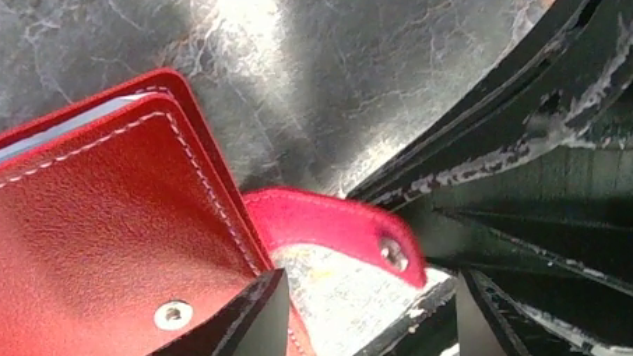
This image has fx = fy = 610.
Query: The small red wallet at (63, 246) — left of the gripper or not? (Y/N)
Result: Y
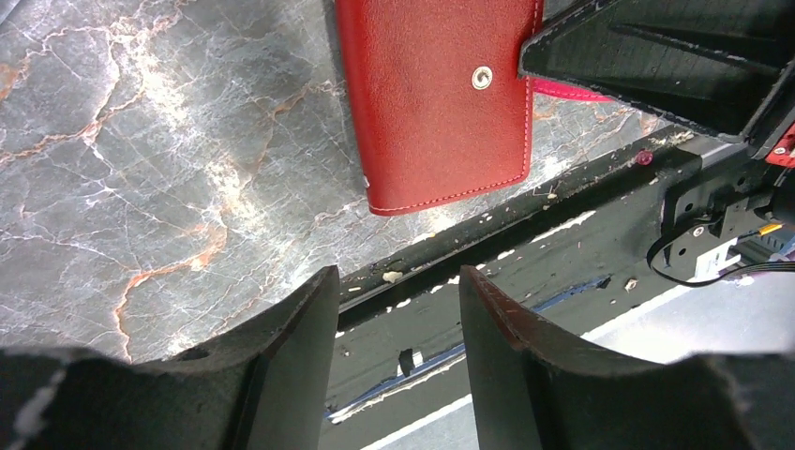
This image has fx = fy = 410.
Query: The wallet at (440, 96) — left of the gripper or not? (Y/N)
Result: N
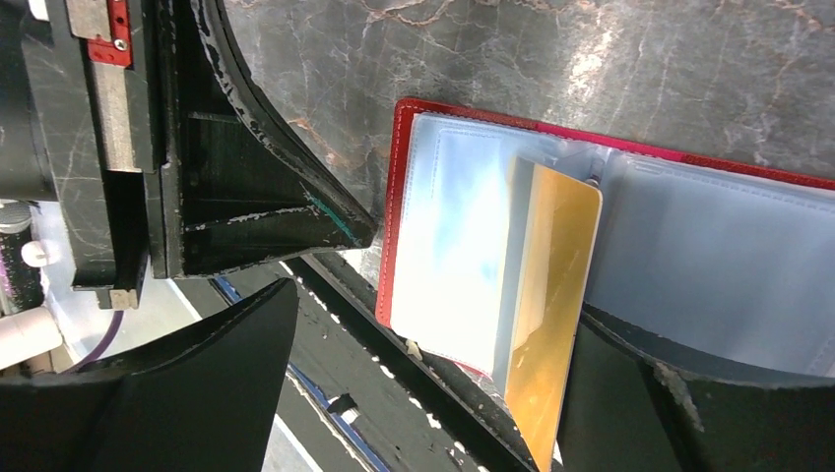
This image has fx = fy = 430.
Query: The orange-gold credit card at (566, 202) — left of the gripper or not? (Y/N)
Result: N
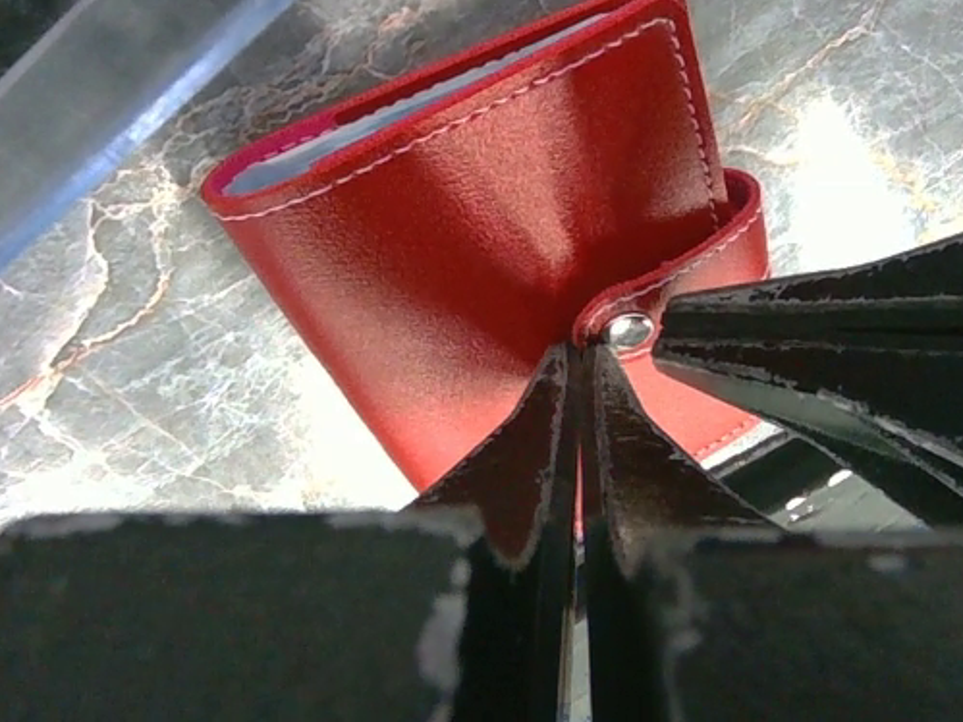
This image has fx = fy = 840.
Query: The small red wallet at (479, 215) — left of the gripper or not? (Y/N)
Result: Y
